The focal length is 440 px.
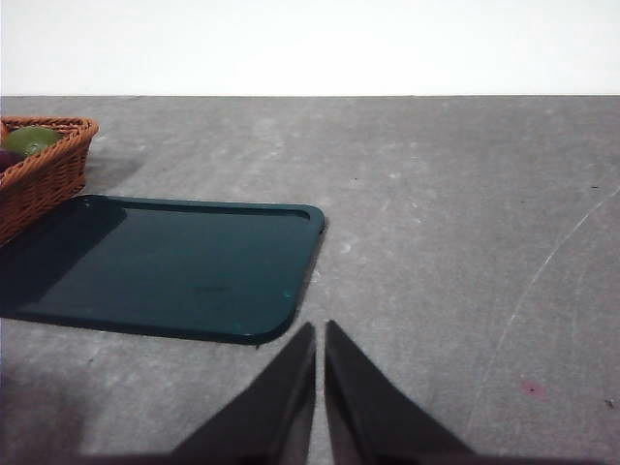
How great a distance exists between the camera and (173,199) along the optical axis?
0.447 metres

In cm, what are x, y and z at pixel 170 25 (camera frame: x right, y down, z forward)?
(-23.1, -32.5, 69.3)

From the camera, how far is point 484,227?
370 millimetres

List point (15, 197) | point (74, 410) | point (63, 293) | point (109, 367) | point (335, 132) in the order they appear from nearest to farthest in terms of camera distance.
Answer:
point (74, 410)
point (109, 367)
point (63, 293)
point (15, 197)
point (335, 132)

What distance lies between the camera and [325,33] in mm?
656

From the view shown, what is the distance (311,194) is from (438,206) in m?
0.123

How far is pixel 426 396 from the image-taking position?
0.239 m

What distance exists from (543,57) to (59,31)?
0.766 m

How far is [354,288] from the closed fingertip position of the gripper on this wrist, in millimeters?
195

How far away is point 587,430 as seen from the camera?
21.7 centimetres

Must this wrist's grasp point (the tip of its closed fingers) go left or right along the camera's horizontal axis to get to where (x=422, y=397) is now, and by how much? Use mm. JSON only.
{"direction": "right", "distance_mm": 56}

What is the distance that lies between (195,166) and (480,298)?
35.3 centimetres

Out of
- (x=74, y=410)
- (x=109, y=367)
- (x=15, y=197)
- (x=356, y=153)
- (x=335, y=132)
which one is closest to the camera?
(x=74, y=410)

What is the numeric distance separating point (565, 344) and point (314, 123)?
0.434 meters

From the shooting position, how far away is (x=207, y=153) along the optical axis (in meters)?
0.540

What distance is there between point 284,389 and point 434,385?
7.24 inches

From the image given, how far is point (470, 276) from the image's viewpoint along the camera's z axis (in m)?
0.320

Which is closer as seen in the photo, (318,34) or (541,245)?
(541,245)

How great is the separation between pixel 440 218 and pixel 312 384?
0.997ft

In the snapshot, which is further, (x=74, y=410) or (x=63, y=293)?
(x=63, y=293)

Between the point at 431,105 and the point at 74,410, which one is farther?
the point at 431,105

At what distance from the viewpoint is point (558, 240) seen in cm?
34.8

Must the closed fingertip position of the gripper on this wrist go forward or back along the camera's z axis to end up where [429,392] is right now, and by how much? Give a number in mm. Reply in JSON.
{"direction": "forward", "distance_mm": 117}

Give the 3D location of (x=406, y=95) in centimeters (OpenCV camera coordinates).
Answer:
(13.9, -21.3, 68.4)

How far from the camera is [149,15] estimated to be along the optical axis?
2.268 feet

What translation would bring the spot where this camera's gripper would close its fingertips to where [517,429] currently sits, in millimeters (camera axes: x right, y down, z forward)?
(99, 70, 97)

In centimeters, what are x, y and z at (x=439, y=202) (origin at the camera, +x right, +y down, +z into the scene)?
(11.4, -2.7, 40.9)
